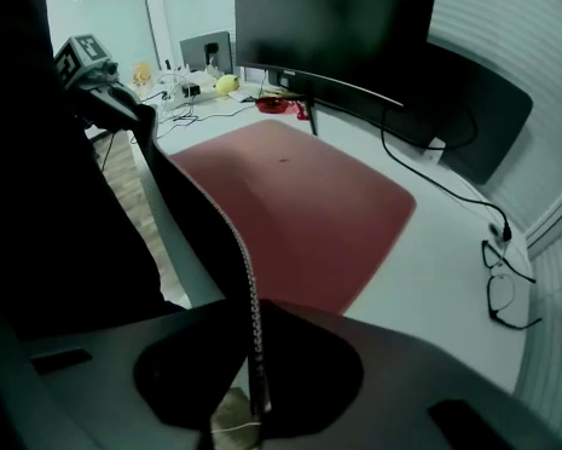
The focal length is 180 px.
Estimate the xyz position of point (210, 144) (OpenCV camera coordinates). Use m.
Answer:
(-0.154, -0.182, 0.366)

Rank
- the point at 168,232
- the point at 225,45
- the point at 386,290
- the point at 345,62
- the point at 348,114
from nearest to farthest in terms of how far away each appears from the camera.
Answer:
the point at 386,290, the point at 168,232, the point at 345,62, the point at 348,114, the point at 225,45

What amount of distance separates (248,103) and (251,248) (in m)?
0.532

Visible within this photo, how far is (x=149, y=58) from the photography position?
1.509m

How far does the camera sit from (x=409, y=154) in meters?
0.397

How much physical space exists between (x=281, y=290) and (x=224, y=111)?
0.540 m

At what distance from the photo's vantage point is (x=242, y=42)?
1.477 feet

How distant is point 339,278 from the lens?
208 millimetres

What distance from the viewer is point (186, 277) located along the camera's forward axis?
7.93 inches

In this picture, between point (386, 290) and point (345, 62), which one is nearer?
point (386, 290)

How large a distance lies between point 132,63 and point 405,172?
3.205m

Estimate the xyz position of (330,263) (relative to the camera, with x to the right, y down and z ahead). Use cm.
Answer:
(6.0, 4.6, 22.0)

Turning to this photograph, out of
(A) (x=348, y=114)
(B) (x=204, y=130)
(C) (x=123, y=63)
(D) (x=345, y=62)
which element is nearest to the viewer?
(D) (x=345, y=62)

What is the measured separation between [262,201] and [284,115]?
346 mm

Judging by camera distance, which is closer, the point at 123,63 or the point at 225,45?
the point at 225,45

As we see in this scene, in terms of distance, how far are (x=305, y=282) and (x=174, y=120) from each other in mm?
590

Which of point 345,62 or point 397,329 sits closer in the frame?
point 397,329

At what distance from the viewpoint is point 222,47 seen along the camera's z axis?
671 millimetres

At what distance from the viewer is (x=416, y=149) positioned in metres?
0.415

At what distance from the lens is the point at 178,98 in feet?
1.620

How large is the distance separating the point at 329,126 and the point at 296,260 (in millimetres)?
393

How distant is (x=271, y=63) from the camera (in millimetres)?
430

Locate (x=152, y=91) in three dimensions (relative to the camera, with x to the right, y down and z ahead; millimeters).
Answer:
(-599, -649, 613)
